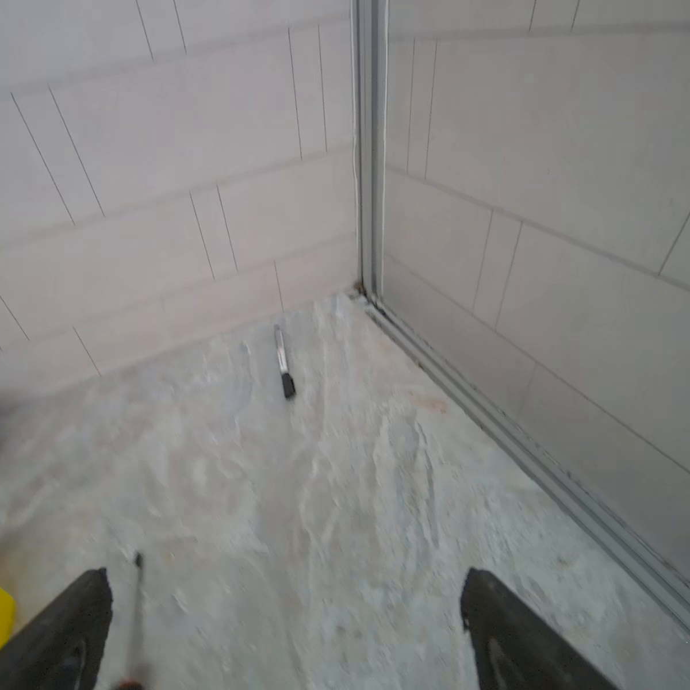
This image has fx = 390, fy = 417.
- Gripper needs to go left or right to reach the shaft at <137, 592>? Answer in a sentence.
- In the photo, the shaft at <137, 592> is found to the left of the gripper.
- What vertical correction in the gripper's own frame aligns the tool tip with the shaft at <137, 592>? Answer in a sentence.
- The TCP, moving up or down in the tool frame to center on the shaft at <137, 592>, needs to go 23.1 centimeters down.
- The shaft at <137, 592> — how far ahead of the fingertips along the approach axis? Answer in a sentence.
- The axial distance from the jaws to the shaft at <137, 592> is 14.9 centimeters.
